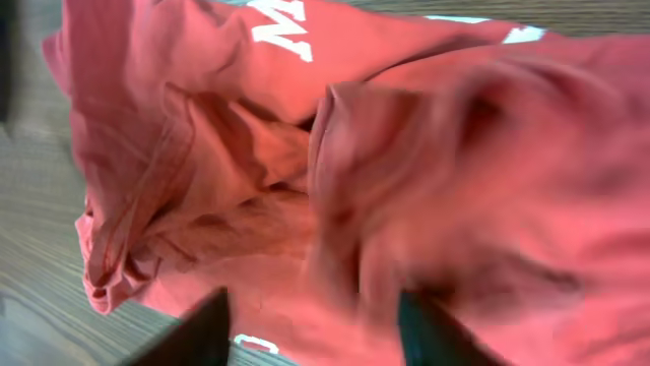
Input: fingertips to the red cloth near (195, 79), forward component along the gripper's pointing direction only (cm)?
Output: 14.3 centimeters
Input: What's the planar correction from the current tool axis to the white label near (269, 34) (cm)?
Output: Left 2.9 centimeters and up 7.0 centimeters
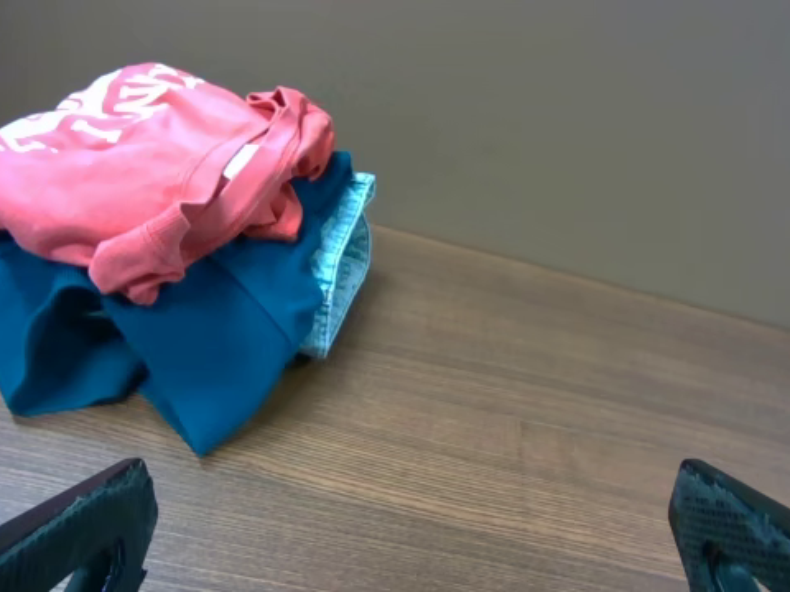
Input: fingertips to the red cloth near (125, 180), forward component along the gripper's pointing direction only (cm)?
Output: 21.0 centimeters
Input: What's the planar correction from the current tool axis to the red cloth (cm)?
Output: Left 15.5 centimeters and up 0.4 centimeters
